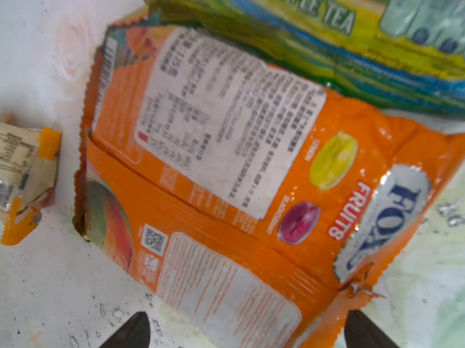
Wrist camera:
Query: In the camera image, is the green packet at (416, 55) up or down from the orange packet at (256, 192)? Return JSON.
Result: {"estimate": "up"}
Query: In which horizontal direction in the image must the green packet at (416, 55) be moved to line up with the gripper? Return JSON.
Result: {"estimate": "left"}
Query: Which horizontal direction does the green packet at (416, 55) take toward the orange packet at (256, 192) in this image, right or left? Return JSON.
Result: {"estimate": "left"}
